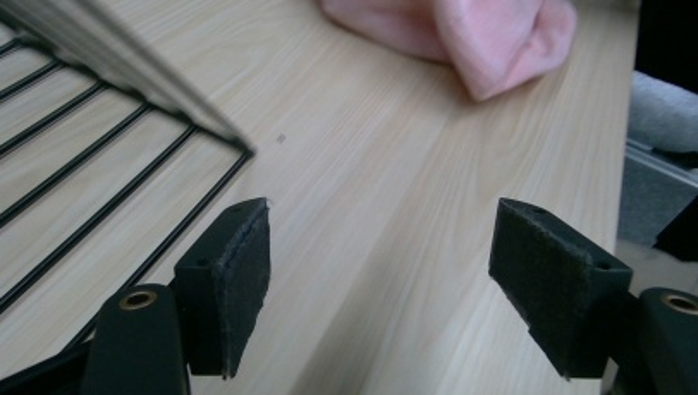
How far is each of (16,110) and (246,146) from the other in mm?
119

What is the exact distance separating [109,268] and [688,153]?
1.71 m

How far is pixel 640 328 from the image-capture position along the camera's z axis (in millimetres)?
62

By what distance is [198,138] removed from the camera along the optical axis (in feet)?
0.64

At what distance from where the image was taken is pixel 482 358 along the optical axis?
0.493ft

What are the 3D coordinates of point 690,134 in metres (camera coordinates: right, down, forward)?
(1.226, -0.225, 1.332)

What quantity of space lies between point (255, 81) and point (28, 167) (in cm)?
12.1

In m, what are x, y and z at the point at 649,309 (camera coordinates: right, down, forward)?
(0.050, 0.019, 0.061)

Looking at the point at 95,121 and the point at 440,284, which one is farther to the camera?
the point at 95,121

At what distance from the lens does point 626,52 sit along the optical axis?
0.988ft

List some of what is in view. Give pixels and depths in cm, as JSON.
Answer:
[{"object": "beanie", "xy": [466, 33], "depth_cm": 22.2}]

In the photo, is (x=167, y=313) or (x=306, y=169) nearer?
(x=167, y=313)

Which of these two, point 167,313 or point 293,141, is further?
point 293,141

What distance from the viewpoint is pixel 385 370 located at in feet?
0.47

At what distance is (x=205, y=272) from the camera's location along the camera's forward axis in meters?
0.07

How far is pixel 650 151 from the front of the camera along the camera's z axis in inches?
51.69

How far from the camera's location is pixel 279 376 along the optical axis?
137mm

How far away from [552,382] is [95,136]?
0.24m
